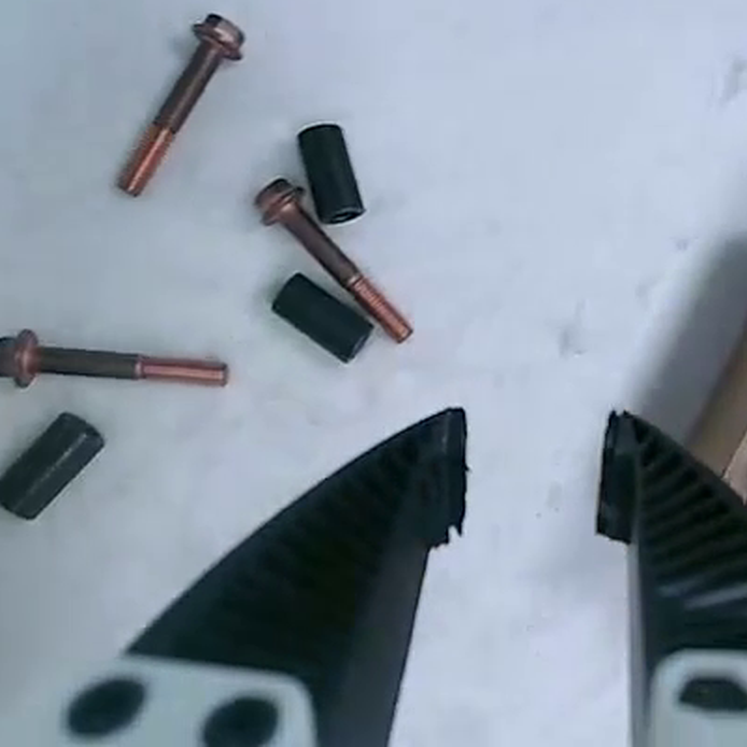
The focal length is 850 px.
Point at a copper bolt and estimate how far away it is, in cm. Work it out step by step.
Location: (219, 36)
Endpoints: (147, 184), (226, 21)
Apparent span = sqrt((226 - 147)^2 + (184 - 21)^2) = 181 px
Physical span: about 6.6 cm
Depth = focal length * physical span / apparent span = 850 * 6.6 / 181 = 31.0 cm
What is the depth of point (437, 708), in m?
0.292
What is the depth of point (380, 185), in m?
0.321
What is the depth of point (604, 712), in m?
0.299
